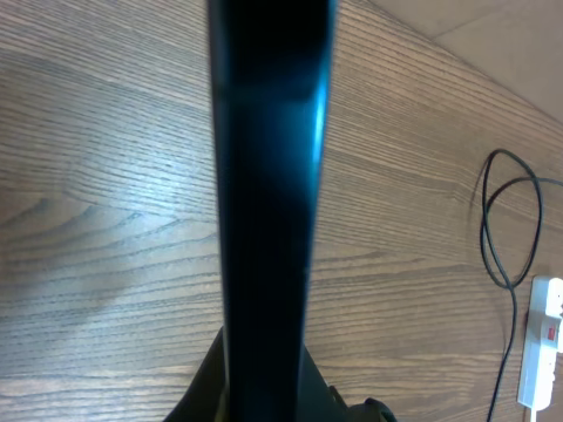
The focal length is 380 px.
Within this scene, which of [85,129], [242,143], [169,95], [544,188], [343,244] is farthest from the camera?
[544,188]

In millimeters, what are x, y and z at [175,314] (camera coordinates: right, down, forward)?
(-86, 83, 304)

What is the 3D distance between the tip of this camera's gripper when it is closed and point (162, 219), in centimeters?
21.9

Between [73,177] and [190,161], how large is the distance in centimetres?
8.6

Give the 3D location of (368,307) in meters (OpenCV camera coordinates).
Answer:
(0.095, 0.106, 0.421)

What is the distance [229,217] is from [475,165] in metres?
0.542

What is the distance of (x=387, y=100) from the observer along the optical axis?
42.0 centimetres

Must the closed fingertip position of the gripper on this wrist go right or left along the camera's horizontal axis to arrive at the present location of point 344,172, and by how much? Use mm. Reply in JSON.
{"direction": "right", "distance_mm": 68}

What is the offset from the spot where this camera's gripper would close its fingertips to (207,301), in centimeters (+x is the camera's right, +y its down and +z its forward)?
(-5.8, 4.2, 22.3)

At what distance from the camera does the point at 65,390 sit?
0.262 metres

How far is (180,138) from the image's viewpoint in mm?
298

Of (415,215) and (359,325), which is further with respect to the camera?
(415,215)

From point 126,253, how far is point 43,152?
0.089 metres

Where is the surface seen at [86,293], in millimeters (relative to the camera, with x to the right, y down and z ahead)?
(-140, 59, 267)

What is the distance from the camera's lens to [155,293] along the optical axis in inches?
11.57

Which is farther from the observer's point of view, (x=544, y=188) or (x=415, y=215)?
(x=544, y=188)

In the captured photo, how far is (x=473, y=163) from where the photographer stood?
0.512 metres

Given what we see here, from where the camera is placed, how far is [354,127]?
39.6cm

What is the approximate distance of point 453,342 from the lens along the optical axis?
1.676 ft

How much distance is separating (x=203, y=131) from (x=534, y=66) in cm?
43.3

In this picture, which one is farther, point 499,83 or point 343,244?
point 499,83

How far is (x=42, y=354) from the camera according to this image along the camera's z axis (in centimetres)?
25.4

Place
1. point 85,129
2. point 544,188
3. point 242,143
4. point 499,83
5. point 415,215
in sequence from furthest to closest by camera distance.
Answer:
1. point 544,188
2. point 499,83
3. point 415,215
4. point 85,129
5. point 242,143

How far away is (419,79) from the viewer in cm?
44.7

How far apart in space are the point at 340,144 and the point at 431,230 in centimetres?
17.5

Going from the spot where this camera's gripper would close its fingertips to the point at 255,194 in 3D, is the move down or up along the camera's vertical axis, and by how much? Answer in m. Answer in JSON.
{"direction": "up", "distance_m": 0.036}

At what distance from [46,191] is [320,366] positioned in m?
0.296
